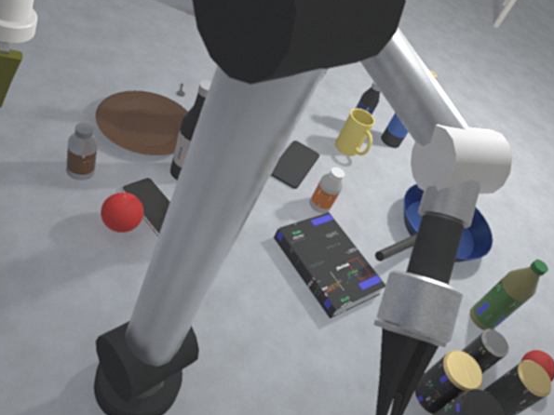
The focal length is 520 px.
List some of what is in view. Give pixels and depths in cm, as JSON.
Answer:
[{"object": "can", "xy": [520, 388], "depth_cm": 88.4}, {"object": "bottle", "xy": [327, 191], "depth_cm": 112.8}, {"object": "phone", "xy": [294, 164], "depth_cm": 124.8}]

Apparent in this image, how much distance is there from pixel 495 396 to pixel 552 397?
18.9cm

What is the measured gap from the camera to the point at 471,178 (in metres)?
0.548

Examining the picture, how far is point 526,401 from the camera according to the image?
88.9cm

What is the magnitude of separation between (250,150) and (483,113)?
1.585m

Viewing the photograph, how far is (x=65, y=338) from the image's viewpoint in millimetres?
815

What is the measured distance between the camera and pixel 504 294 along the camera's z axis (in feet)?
3.357

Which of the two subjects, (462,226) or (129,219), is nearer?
(462,226)

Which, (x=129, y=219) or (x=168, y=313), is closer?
(x=168, y=313)

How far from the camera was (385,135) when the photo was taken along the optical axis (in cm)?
143.3

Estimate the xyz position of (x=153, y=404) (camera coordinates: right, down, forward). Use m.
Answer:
(-0.174, 0.278, 0.755)

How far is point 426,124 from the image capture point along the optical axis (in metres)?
0.563

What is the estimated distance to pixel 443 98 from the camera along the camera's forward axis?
0.567 metres

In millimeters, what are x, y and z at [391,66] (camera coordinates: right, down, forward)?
(127, -156, 571)

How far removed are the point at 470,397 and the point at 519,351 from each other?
35.9cm

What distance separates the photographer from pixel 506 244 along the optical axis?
4.321ft

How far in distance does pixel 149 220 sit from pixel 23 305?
0.260 meters

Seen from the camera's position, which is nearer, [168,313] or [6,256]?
[168,313]
